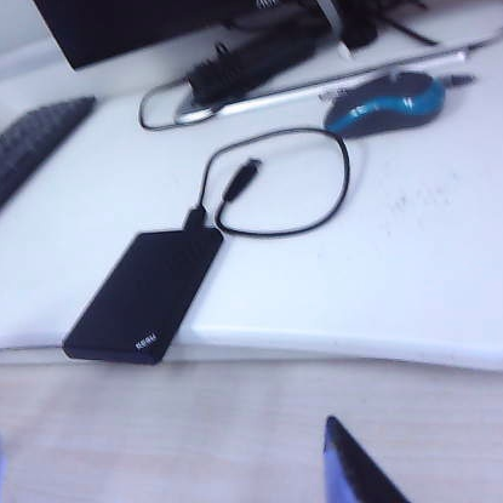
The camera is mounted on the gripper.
Q1. The blue-and-black mouse @ (398,99): nearer than 0.19 meters to the end effector's fingertips? (yes/no)
A1. No

Q2. Is the portable hard drive @ (133,315) less than 0.13 meters away from the gripper tips or not? (yes/no)
A2. No

